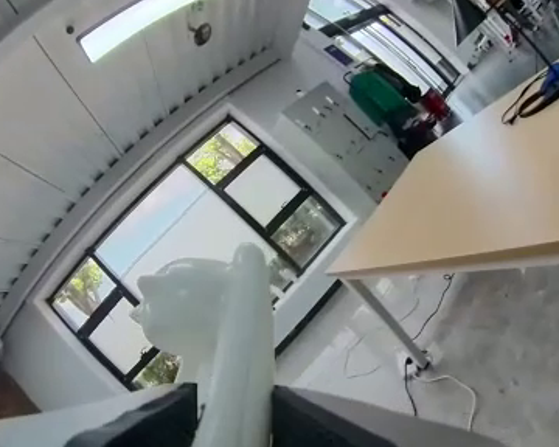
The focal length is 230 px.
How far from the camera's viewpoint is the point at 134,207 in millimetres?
2598

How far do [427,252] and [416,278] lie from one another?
1367 mm

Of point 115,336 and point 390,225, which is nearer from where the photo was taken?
point 390,225

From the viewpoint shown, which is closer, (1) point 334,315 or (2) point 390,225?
(2) point 390,225

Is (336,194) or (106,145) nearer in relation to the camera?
(106,145)

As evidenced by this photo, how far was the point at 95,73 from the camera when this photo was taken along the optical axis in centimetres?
138.0

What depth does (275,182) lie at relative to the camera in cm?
315.4

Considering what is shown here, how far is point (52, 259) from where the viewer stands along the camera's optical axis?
1.874 metres

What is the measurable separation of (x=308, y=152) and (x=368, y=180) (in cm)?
71.6

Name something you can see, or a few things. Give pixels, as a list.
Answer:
- soap dish (219,393)

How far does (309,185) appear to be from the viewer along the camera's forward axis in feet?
10.472

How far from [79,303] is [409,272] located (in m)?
3.282

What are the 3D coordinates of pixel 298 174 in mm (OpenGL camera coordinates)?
(259, 643, -3180)

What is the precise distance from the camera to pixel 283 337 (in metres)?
2.429

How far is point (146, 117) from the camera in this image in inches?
89.07

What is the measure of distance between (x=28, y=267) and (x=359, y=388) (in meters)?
3.431

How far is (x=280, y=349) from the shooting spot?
2367 mm

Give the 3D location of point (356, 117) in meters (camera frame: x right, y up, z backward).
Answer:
(0.899, 1.238, -2.730)
